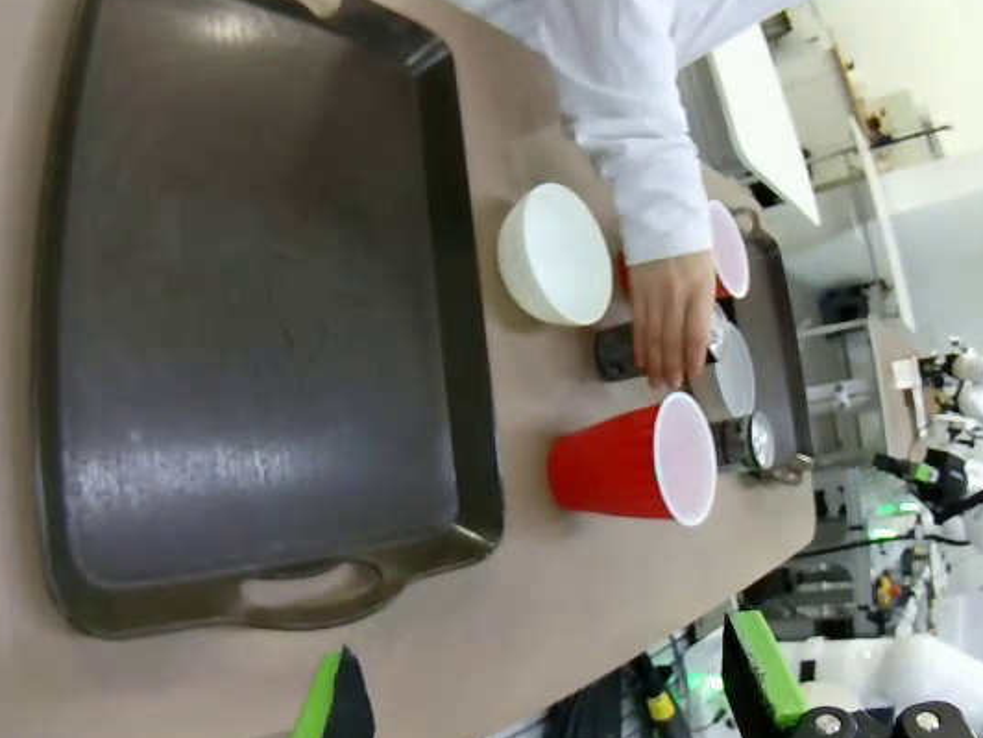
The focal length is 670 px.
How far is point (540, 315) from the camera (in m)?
0.497
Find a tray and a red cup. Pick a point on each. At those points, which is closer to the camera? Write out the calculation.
Tray: at (263, 396), depth ≈ 33.6 cm
Red cup: at (640, 465), depth ≈ 45.6 cm
Depths: 33.6 < 45.6
Closer: tray
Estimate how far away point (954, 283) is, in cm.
448.3
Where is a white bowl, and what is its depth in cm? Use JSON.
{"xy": [555, 256], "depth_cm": 49.4}
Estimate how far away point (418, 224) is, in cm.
44.7
